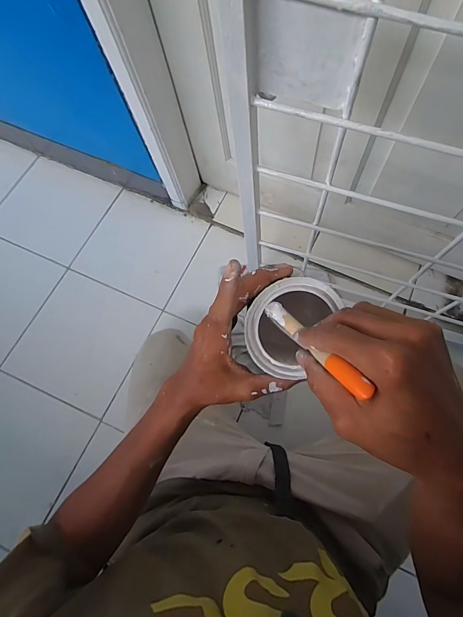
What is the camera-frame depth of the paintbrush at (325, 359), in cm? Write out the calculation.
Edge pixels: (269, 304), (371, 397)
Physical size across the view ≈ 10.3 cm
Size in pixels = sqrt((371 - 269)^2 + (397 - 304)^2) = 138 px
Focal length ≈ 340 px
Depth = focal length * physical size / size in pixels = 340 * 10.3 / 138 = 25.4 cm
